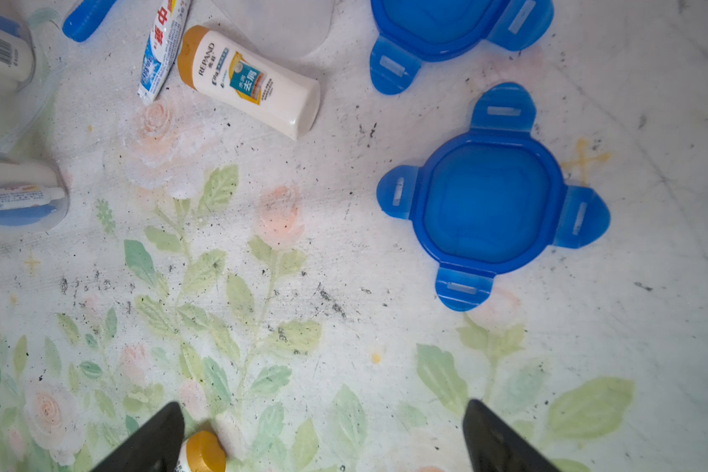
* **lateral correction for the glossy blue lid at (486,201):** right
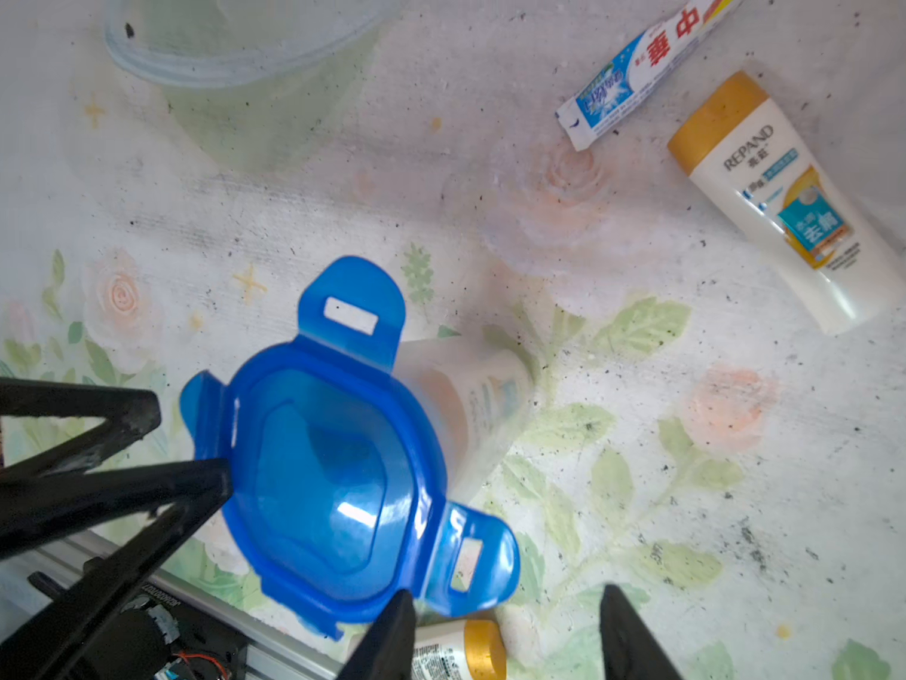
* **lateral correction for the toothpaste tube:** right
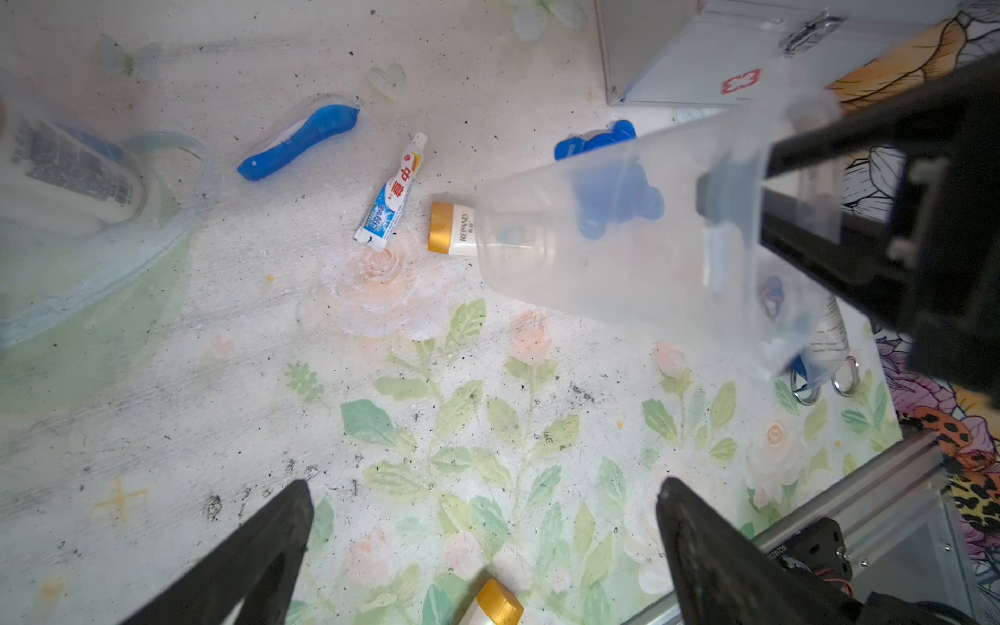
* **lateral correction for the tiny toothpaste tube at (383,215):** left
